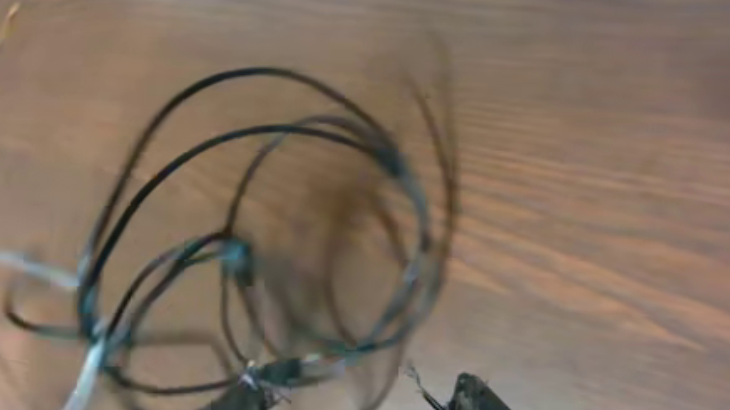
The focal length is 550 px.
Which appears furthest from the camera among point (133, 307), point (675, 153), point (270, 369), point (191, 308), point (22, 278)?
point (22, 278)

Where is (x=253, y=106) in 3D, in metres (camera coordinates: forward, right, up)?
(0.504, -0.104, 0.091)

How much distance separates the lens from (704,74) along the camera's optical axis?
1.076 feet

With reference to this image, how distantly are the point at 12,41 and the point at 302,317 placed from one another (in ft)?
2.340

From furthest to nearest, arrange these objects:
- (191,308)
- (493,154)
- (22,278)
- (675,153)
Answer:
(22,278) → (191,308) → (493,154) → (675,153)

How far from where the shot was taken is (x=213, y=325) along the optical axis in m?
0.444

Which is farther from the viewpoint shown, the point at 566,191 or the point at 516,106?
the point at 516,106

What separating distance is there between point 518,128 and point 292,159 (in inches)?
7.34

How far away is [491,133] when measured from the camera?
1.248ft

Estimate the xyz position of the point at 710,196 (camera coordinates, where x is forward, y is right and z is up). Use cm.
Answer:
(30.5, 18.9, 0.4)

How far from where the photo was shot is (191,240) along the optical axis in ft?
1.604

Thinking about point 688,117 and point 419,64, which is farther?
point 419,64

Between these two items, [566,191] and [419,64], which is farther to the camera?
[419,64]

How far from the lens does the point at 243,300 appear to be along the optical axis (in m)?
0.438

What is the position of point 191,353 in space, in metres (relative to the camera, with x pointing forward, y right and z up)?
(0.447, -0.147, -0.126)

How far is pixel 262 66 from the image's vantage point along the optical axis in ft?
1.688

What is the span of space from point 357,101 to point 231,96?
0.146 meters

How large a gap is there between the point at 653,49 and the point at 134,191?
470mm

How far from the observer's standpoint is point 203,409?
1.385 feet

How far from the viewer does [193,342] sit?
1.475 ft

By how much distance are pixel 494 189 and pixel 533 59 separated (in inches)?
3.79

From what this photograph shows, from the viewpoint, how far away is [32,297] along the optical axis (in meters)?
0.582

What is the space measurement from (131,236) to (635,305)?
17.57 inches
